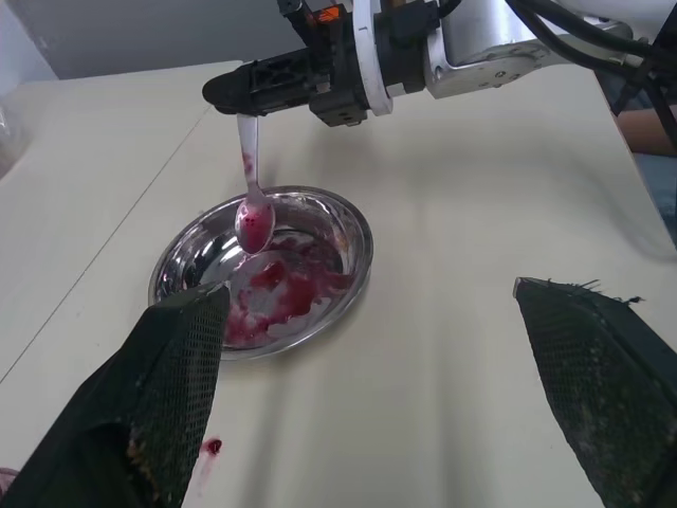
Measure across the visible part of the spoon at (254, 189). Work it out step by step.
Actual size ≈ 9.0 cm
Edge pixels: (254, 116), (254, 253)
Size in pixels = 253 − 116 = 137 px
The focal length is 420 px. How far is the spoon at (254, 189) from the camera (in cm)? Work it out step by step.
Distance from the camera = focal length × actual size ÷ size in pixels = 420 × 9.0 ÷ 137 = 27.6 cm
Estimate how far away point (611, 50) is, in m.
0.193
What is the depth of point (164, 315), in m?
0.072
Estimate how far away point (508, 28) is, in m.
0.200
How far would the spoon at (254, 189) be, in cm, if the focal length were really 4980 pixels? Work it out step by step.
Distance from the camera = focal length × actual size ÷ size in pixels = 4980 × 9.0 ÷ 137 = 327.2 cm
